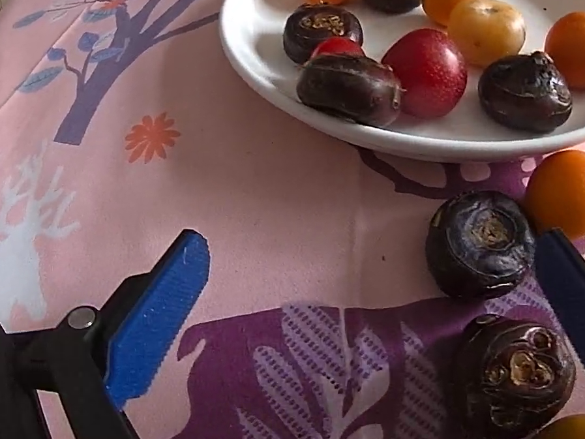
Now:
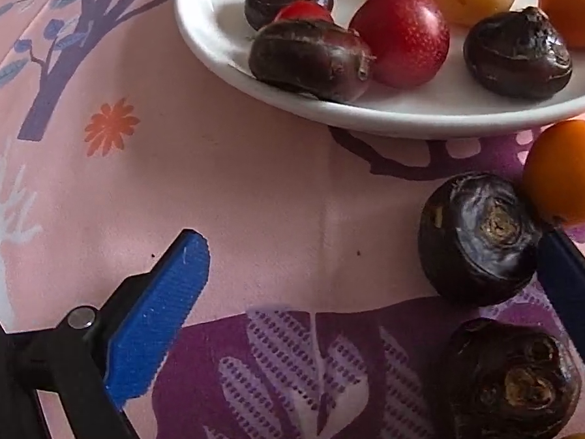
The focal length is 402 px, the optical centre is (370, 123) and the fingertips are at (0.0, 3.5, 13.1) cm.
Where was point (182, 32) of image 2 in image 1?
[228, 57]
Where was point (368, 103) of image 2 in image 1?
[398, 128]
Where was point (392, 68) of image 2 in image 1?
[417, 100]
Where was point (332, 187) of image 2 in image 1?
[361, 200]
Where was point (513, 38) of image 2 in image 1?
[522, 78]
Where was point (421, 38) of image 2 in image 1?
[444, 75]
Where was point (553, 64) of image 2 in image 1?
[555, 101]
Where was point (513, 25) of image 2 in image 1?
[522, 67]
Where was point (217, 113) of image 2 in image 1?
[256, 131]
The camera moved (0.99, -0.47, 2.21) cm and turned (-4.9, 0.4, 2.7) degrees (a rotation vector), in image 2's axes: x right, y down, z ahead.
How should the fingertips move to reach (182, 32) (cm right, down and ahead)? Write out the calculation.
In image 1: (228, 57)
Lens distortion: too large to triangulate
Estimated depth ≈ 15.0 cm
Right of the camera ≈ -7.8 cm
Down from the camera ≈ -3.7 cm
From the fingertips = (right, down, depth) − fingertips = (-7.8, -3.7, 15.0) − (0.0, 3.5, 13.1) = (-7.8, -7.2, 1.9) cm
If I closed now, would that point be between the fingertips? no
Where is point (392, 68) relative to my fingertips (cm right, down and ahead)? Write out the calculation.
In image 1: (417, 100)
Lens distortion: small
Without the rotation = (417, 100) rotated by (4.9, -0.4, -2.7) degrees = (413, 63)
Parallax in x = 413 − 392 = 21 px
Pixels from centre = 413 − 370 = 43 px
Depth = (focal length × move right − pixels from centre × move ahead) / parallax = (402 × 0.99 − 43 × 2.21) / 21 = (397.98 − 95.03) / 21 = 302.95 / 21 = 14.4 cm
Right of the camera = (x − centre x) × depth / focal length = (392 − 370) × 14.4 / 402 = 0.8 cm
Down from the camera = (y − centre y) × depth / focal length = (68 − 123) × 14.4 / 402 = -2.0 cm
From the fingertips = (right, down, depth) − fingertips = (0.8, -2.0, 14.4) − (0.0, 3.5, 13.1) = (0.8, -5.5, 1.3) cm
If I closed now, would that point be between the fingertips? no
